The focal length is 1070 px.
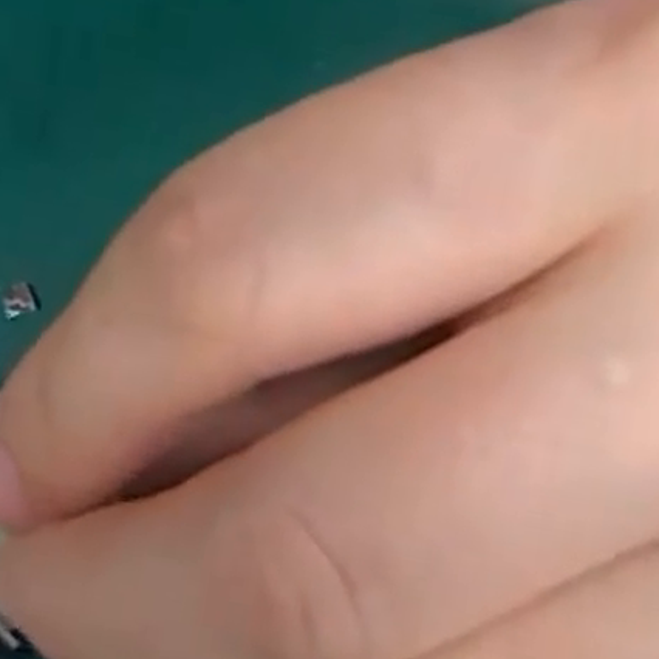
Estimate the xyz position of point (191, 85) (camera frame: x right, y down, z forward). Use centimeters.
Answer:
(-2.8, -4.8, 21.4)

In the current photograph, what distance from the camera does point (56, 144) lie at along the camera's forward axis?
207mm

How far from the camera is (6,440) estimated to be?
107 mm

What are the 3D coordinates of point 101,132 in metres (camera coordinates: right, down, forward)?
(-0.044, -0.038, 0.209)

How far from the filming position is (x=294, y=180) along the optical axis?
0.283ft

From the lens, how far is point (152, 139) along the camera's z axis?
0.689 feet

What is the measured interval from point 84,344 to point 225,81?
13.0cm

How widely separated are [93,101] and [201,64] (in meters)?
0.023

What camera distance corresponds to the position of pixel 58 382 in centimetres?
9.9

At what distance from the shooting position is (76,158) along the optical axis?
0.207 m

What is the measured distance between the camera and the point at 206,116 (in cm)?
21.3

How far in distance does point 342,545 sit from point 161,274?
2.7 cm

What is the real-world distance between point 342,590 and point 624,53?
46mm

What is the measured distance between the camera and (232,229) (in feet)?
0.283

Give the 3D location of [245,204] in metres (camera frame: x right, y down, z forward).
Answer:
(-0.007, -0.010, 0.087)

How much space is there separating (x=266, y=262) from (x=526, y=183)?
2.1 cm

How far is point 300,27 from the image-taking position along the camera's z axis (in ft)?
0.719
